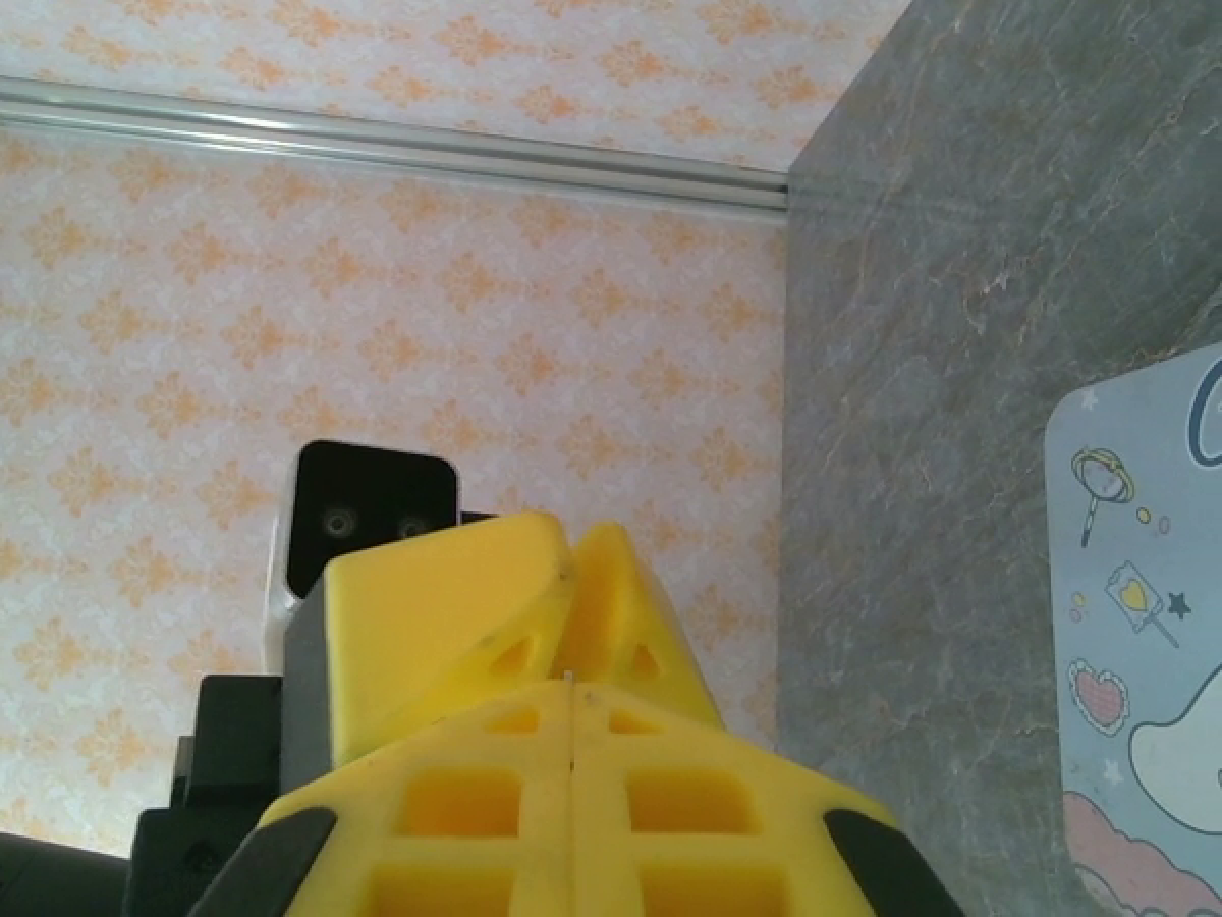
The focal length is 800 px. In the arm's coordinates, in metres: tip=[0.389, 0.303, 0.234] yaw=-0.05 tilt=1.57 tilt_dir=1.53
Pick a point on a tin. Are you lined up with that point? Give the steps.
Tin: at (1151, 632)
Where the gripper would land if lowered straight down: right of the image
Error right in the image ≈ -0.033 m
Error up in the image ≈ 0.073 m
Image right, in the arm's axes = (cos(yaw), sin(yaw)) = (cos(-0.05), sin(-0.05)) = (0.999, -0.050)
Image up, in the arm's axes = (-sin(yaw), cos(yaw)) = (0.050, 0.999)
Move = error right × image right + error up × image up = -0.033 × (0.999, -0.050) + 0.073 × (0.050, 0.999) = (-0.029, 0.075) m
New position = tip + move = (0.389, 0.303) + (-0.029, 0.075) = (0.360, 0.378) m
Length of the move = √((-0.029)² + 0.075²) = 0.080 m
Lined up (within 0.02 m)? 0.080 ≥ 0.02, so no
